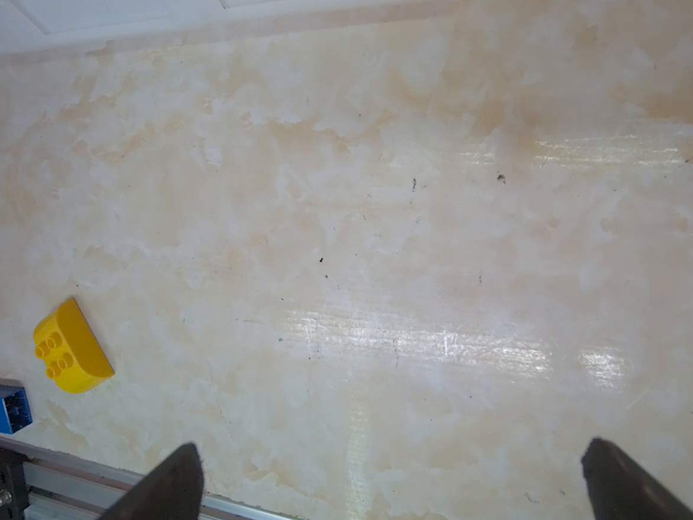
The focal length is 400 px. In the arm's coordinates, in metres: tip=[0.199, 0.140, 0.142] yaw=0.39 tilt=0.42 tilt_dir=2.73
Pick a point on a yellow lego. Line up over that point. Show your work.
Yellow lego: pixel (78, 368)
Going straight down, the gripper lands at: (460, 295)
Gap right in the picture ≈ -0.274 m
Gap up in the picture ≈ -0.069 m
Picture right, in the arm's axes = (cos(yaw), sin(yaw)) = (cos(0.39), sin(0.39)) = (0.925, 0.380)
Picture up, in the arm's axes = (-sin(yaw), cos(yaw)) = (-0.380, 0.925)
Move = gap right × picture right + gap up × picture up = -0.274 × (0.925, 0.380) + (-0.069) × (-0.380, 0.925) = (-0.227, -0.168) m
Goal = tip + move = (0.199, 0.140) + (-0.227, -0.168) = (-0.028, -0.028) m
Distance to move = √((-0.227)² + (-0.168)²) = 0.282 m
Lined up already (within 0.02 m)? 0.282 ≥ 0.02, so no
